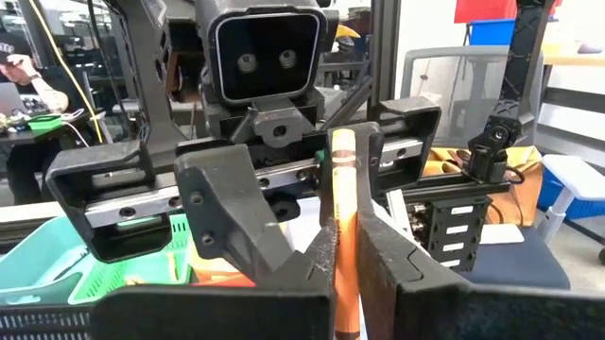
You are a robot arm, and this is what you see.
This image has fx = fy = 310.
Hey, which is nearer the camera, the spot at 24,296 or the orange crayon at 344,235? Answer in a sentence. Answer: The orange crayon at 344,235 sits closer.
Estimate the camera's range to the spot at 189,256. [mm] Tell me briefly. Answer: 359 millimetres.
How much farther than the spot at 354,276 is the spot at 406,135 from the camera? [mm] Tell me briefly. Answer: Just about 88 millimetres.
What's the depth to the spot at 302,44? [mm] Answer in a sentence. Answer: That's 138 millimetres.
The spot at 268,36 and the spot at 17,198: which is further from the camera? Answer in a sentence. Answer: The spot at 17,198 is further away.
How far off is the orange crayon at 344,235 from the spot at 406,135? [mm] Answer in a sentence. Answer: I'd say 105 millimetres.
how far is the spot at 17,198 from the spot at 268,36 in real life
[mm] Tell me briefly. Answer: 2606 millimetres
